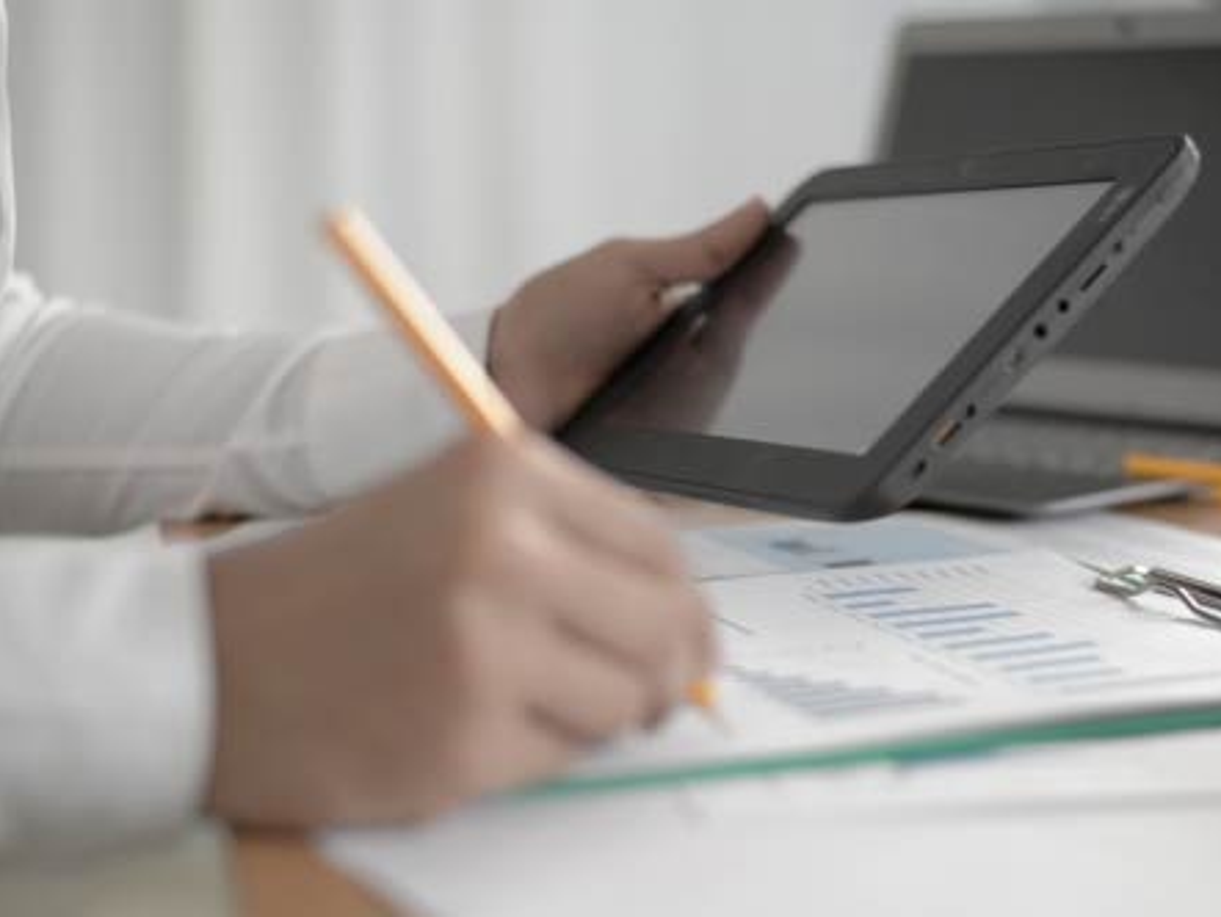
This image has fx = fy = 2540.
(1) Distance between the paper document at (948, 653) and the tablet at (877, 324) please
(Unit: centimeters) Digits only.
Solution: 20
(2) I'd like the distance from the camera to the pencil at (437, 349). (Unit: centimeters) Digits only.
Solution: 64
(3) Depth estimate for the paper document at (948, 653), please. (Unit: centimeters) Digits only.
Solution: 70
